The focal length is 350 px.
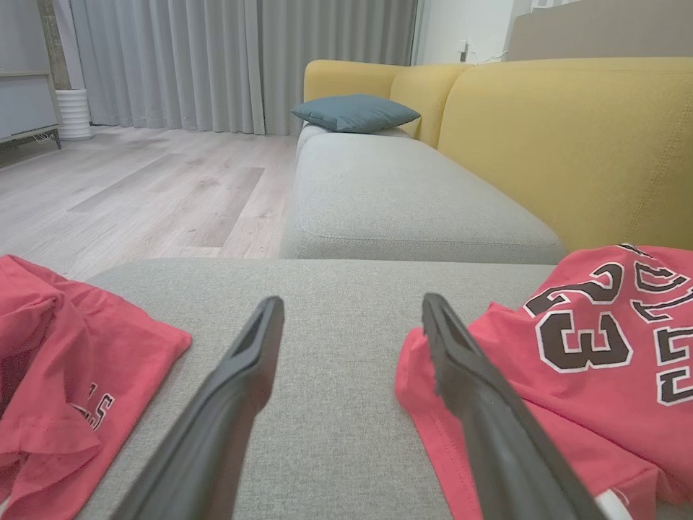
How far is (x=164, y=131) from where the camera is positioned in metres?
3.39

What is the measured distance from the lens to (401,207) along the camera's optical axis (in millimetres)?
711

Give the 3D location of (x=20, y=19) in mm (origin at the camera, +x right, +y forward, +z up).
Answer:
(-2336, 2457, 1727)

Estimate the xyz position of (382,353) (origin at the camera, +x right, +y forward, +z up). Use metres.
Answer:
(0.030, 0.295, -0.079)

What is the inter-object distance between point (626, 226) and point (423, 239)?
370 mm

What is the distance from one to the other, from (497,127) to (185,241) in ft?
3.73

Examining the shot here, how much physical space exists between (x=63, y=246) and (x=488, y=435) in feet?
5.06

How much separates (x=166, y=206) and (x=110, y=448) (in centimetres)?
162.4

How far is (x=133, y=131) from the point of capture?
3.26m

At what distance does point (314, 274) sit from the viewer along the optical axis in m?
0.42

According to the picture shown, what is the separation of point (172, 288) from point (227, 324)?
4.08 inches

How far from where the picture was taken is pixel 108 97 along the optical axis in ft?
11.14

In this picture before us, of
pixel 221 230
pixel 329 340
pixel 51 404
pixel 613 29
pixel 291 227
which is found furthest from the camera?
pixel 221 230

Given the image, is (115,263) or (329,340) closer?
(329,340)

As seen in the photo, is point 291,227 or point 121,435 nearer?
point 121,435

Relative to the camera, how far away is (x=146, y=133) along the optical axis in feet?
10.66

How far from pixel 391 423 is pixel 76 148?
10.529 ft

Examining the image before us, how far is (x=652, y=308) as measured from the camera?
0.27 metres

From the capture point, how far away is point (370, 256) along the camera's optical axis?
0.64 metres

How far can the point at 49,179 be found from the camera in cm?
188.4

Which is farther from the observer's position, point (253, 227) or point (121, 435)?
point (253, 227)

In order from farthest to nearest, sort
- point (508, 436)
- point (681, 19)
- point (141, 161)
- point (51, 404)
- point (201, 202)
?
point (141, 161) → point (201, 202) → point (681, 19) → point (51, 404) → point (508, 436)

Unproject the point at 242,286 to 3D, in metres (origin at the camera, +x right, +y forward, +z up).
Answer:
(-0.115, 0.392, -0.029)
